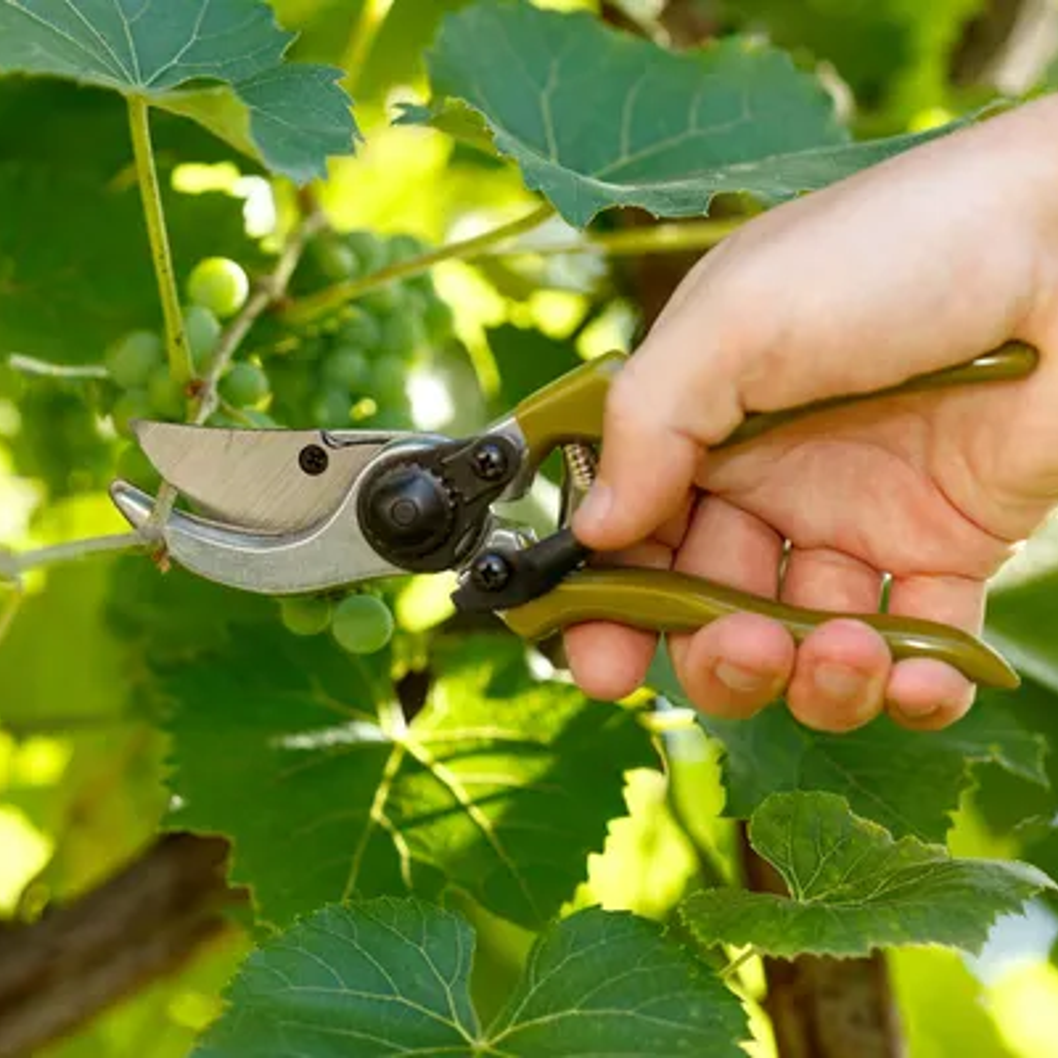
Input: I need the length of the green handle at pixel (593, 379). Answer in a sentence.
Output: The true length of the green handle at pixel (593, 379), not its pixel size, is 0.112 m.
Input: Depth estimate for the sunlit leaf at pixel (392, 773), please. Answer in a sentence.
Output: The distance between the lens and the sunlit leaf at pixel (392, 773) is 0.759 m.
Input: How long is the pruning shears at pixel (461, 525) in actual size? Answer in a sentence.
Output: From one end to the other, the pruning shears at pixel (461, 525) are roughly 0.200 m.
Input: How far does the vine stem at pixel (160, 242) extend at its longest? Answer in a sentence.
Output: The maximum extent of the vine stem at pixel (160, 242) is roughly 0.066 m.
